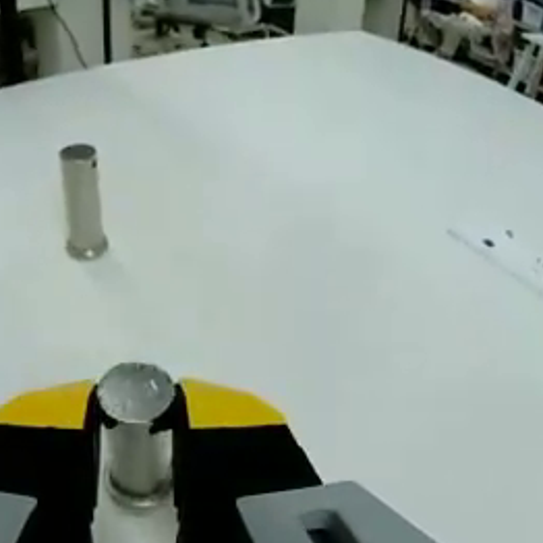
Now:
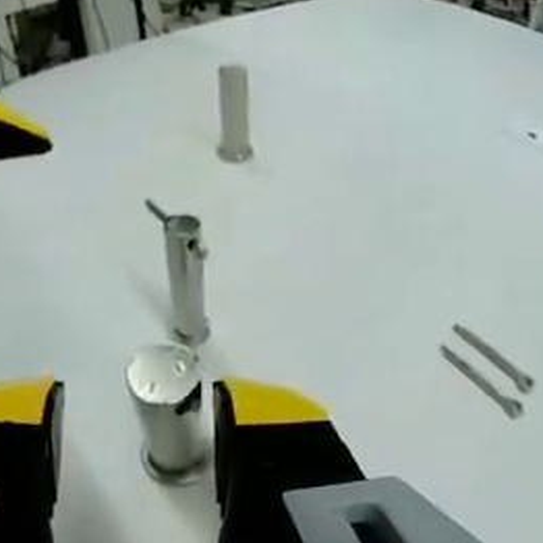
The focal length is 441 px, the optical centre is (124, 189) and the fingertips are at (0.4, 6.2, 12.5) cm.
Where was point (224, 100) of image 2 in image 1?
[70, 191]
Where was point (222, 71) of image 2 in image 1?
[66, 157]
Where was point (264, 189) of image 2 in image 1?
[126, 286]
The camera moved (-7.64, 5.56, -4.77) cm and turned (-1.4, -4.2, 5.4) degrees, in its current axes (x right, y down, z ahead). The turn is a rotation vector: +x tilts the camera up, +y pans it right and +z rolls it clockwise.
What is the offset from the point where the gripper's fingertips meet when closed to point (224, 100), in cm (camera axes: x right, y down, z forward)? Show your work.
Match in image 1: (70, 191)
Lens distortion: small
Without the rotation = (70, 191) rotated by (1.4, 4.2, -5.4) degrees = (102, 184)
Disparity in x = 102 - 224 = -122 px
Pixels from centre = 102 - 124 = -22 px
Depth = (focal length * move right - pixels from centre * move ahead) / disparity = (441 * (-7.64) - (-22) * (-4.77)) / (-122) = (-3369.24 - 104.94) / (-122) = -3474.18 / (-122) = 28.5 cm
Right of the camera ≈ 6.7 cm
Down from the camera ≈ -6.0 cm
Offset = (right, down, depth) - fingertips = (6.7, -6.0, 28.5) - (0.4, 6.2, 12.5) = (6.3, -12.2, 16.0) cm
Between the fingers? no
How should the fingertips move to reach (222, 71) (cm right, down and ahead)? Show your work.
Match in image 1: (66, 157)
Lens distortion: small
Without the rotation = (66, 157) rotated by (1.4, 4.2, -5.4) degrees = (95, 150)
Disparity in x = 95 - 222 = -127 px
Pixels from centre = 95 - 124 = -29 px
Depth = (focal length * move right - pixels from centre * move ahead) / disparity = (441 * (-7.64) - (-29) * (-4.77)) / (-127) = (-3369.24 - 138.33) / (-127) = -3507.57 / (-127) = 27.6 cm
Right of the camera ≈ 6.4 cm
Down from the camera ≈ -7.7 cm
Offset = (right, down, depth) - fingertips = (6.4, -7.7, 27.6) - (0.4, 6.2, 12.5) = (6.0, -13.9, 15.1) cm
Between the fingers? no
